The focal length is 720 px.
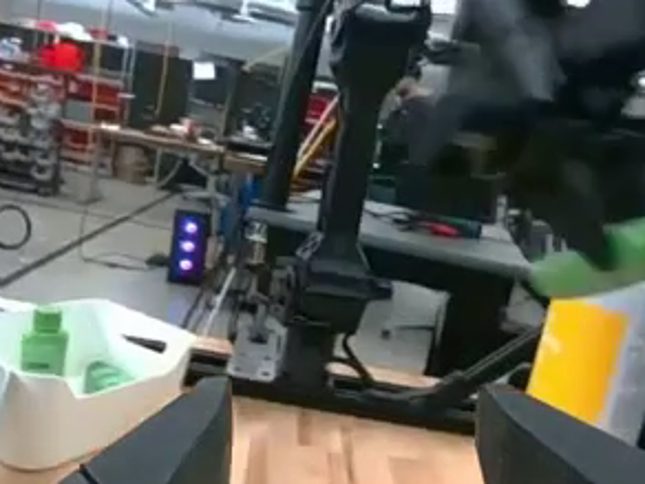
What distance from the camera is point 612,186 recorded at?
0.37m

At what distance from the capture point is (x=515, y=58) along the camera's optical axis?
373 millimetres

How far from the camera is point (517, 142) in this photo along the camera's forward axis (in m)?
0.38

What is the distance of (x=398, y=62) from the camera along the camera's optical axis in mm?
664

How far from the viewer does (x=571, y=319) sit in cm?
65.1

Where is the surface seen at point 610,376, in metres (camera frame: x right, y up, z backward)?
(0.256, -0.121, -0.642)

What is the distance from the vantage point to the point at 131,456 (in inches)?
2.99

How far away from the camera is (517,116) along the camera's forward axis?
14.74 inches

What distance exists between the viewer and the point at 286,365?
726mm

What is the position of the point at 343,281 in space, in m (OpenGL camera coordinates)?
(0.019, -0.039, -0.701)

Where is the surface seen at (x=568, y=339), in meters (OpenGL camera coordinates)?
(0.222, -0.089, -0.654)

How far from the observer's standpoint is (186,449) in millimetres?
78
